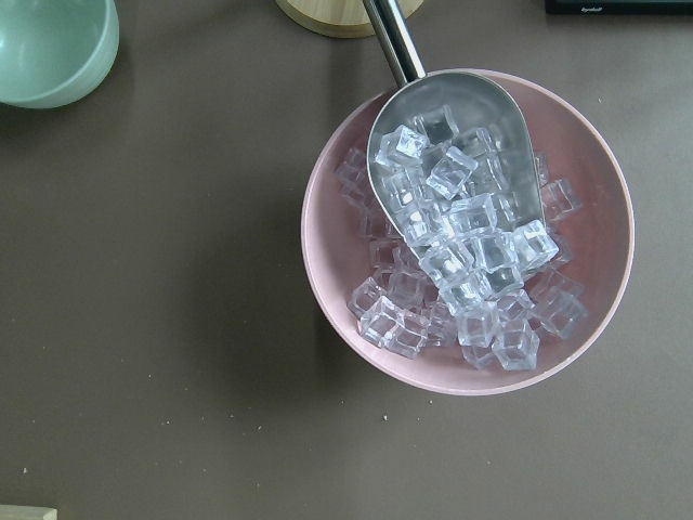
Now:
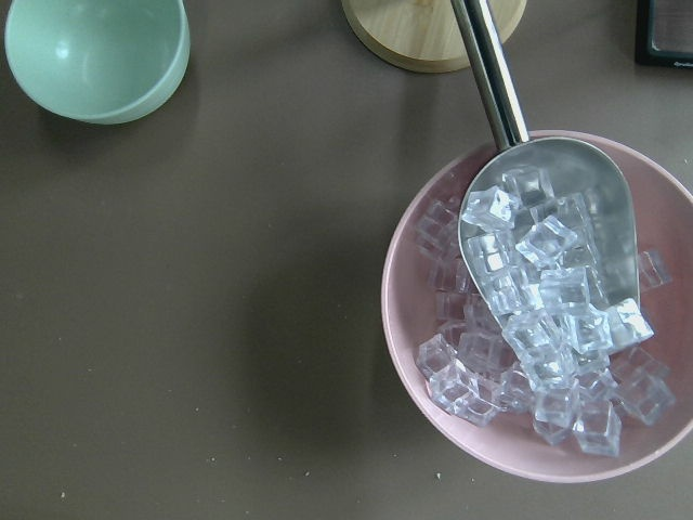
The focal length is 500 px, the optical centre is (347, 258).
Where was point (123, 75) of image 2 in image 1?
[59, 61]
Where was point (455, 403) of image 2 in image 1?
[386, 338]
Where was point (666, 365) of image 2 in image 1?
[582, 286]
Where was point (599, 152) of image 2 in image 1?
[492, 83]
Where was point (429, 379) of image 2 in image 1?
[360, 319]
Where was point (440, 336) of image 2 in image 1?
[370, 279]
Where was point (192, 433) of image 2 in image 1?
[147, 399]
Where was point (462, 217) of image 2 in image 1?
[375, 159]
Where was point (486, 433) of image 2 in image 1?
[418, 364]
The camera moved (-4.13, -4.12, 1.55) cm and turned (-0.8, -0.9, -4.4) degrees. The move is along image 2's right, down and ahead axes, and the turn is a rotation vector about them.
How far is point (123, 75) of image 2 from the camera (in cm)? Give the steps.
In image 1: (59, 61)
Lens distortion: small
With the camera's turn undone = (59, 61) rotated by (0.8, 0.9, 4.4) degrees = (84, 33)
Shift in y = 33 - 75 = -42 px
Pixels from centre = 33 - 258 = -225 px
Depth = (focal length * move down - pixels from centre * move ahead) / shift = (500 * (-4.12) - (-225) * 1.55) / (-42) = (-2060 - (-348.75)) / (-42) = -1711.25 / (-42) = 40.7 cm
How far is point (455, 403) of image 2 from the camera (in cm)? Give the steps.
In image 1: (386, 338)
Lens distortion: small
With the camera's turn undone = (386, 338) rotated by (0.8, 0.9, 4.4) degrees = (388, 334)
Shift in y = 334 - 403 = -69 px
Pixels from centre = 334 - 258 = 76 px
Depth = (focal length * move down - pixels from centre * move ahead) / shift = (500 * (-4.12) - 76 * 1.55) / (-69) = (-2060 - 117.8) / (-69) = -2177.8 / (-69) = 31.6 cm
